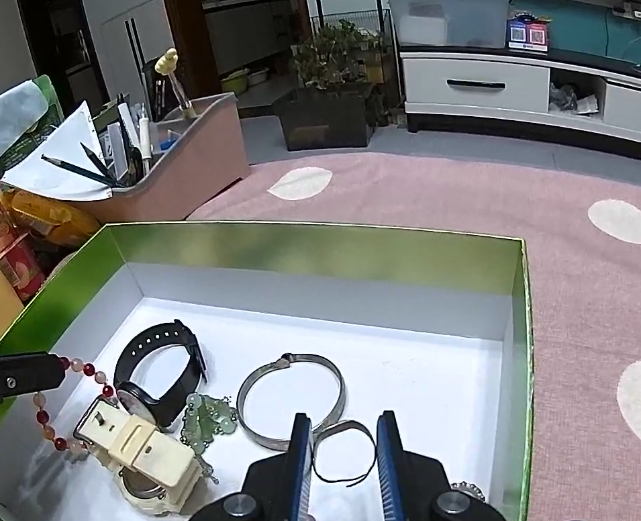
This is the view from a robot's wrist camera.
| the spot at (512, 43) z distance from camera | 138.9 centimeters. |
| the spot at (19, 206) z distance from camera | 33.6 centimeters. |
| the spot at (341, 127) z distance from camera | 166.0 centimeters. |
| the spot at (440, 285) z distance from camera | 21.2 centimeters. |
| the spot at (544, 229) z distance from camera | 30.6 centimeters. |
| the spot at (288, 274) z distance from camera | 24.4 centimeters. |
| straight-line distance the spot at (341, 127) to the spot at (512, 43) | 80.3 centimeters. |
